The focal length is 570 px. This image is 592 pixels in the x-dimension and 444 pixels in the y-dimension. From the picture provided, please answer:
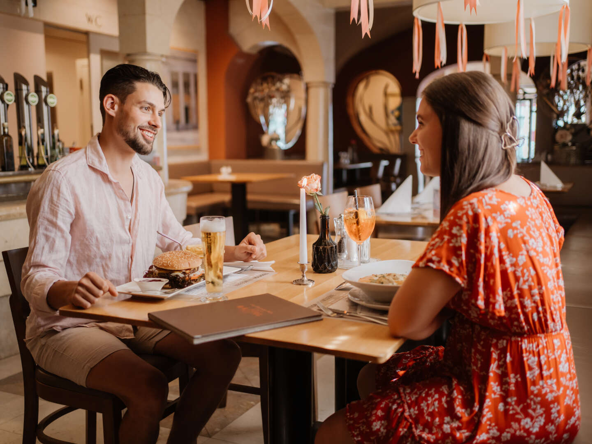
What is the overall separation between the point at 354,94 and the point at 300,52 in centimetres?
268

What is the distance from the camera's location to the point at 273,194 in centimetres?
775

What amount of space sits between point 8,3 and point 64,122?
1854 millimetres

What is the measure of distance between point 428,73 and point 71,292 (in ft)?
31.3

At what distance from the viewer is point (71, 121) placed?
285 inches

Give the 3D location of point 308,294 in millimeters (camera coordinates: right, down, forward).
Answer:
(33, 194, 1526)

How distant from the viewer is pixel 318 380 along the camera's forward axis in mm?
2855

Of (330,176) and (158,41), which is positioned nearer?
(158,41)

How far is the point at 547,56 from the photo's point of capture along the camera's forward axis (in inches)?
348

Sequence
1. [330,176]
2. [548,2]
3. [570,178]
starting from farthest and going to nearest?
[330,176] > [570,178] > [548,2]

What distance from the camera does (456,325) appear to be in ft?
4.28

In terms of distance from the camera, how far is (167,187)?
182 inches

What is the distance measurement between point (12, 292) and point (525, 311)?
4.72 ft

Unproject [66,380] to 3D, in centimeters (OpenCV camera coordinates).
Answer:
(-65, 45, 160)

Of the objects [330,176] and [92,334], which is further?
[330,176]

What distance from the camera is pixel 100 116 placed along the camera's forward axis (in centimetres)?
700

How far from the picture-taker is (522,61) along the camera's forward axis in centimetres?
837

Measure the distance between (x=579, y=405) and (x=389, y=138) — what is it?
33.4 ft

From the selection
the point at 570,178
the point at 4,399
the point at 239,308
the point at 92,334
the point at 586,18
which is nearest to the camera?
the point at 239,308

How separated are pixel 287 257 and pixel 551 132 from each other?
7.78 m

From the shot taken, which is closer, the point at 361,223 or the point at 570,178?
the point at 361,223

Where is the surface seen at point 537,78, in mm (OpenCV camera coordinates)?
(3746, -2222, 8797)

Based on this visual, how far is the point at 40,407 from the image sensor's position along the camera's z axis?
2.59 metres
